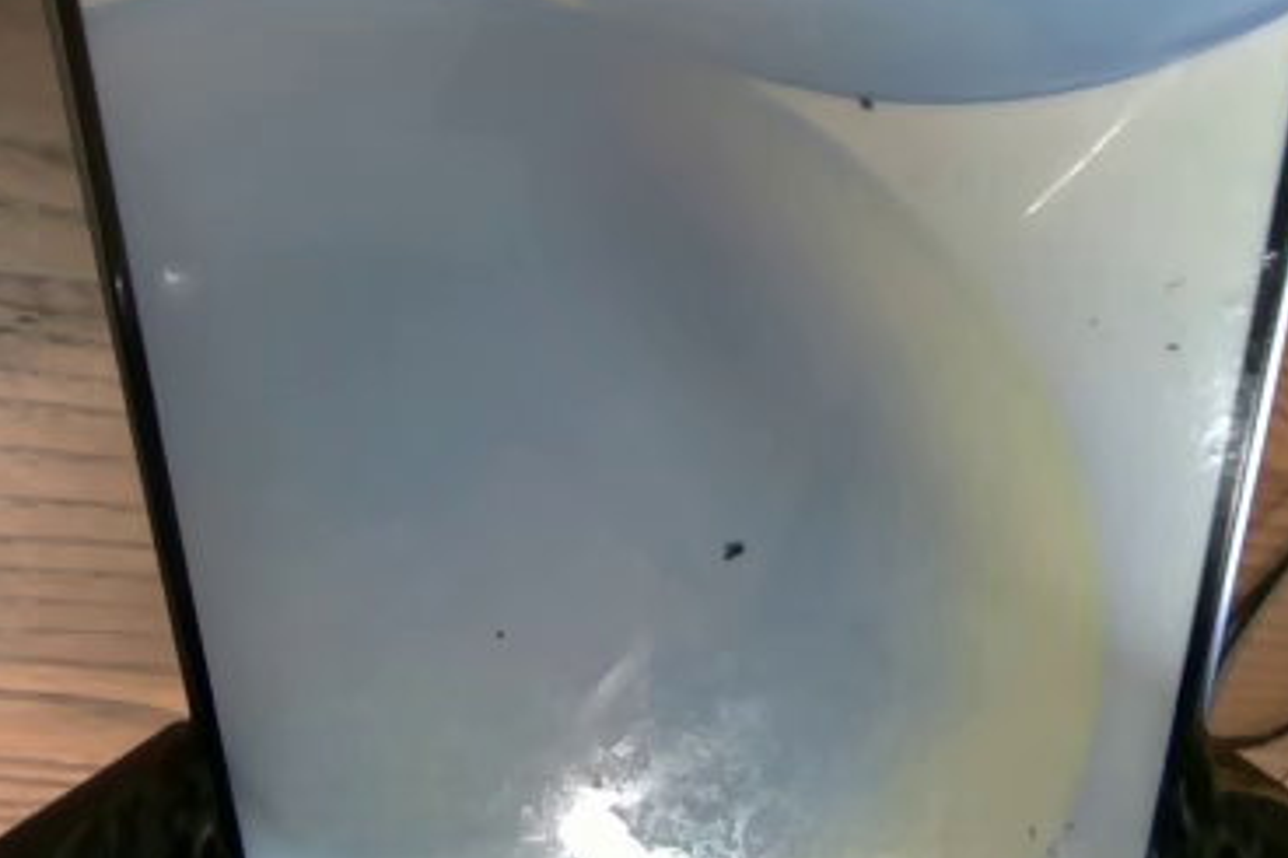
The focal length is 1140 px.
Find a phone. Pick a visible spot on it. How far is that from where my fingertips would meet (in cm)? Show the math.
Where the fingertips would meet: at (702, 789), depth ≈ 9.5 cm
Phone: at (705, 106), depth ≈ 6.8 cm
Ahead = object depth − fingertip depth = 6.8 − 9.5 = -2.7 cm
Right of the fingertips ≈ 0.0 cm
Down from the fingertips ≈ -5.0 cm
Straight-line distance = √(ahead² + right² + down²) = √((-2.7)² + 0.0² + (-5.0)²) = 5.7 cm
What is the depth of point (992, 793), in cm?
8.6
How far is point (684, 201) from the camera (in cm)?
7.0
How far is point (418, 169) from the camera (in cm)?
6.9
